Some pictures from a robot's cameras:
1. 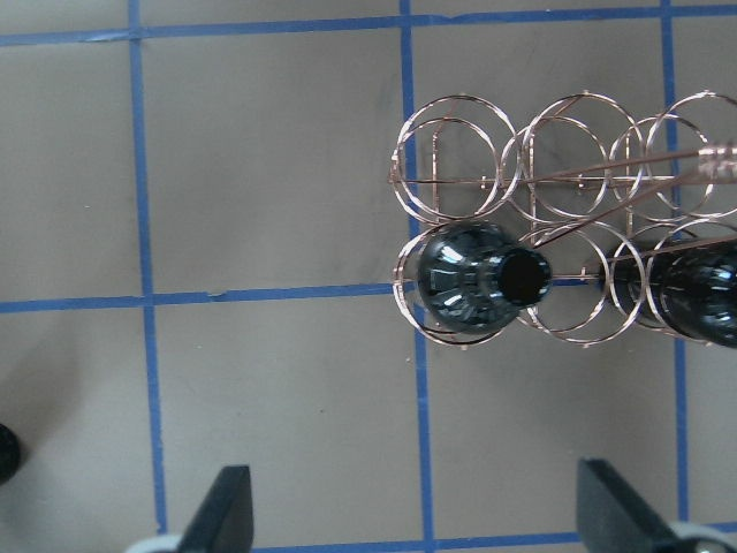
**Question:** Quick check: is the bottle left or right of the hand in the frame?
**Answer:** right

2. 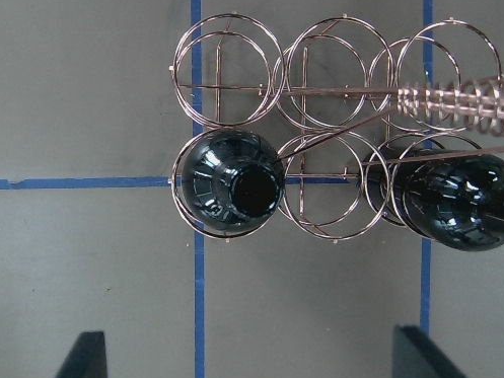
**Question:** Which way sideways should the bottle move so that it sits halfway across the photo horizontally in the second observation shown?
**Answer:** left

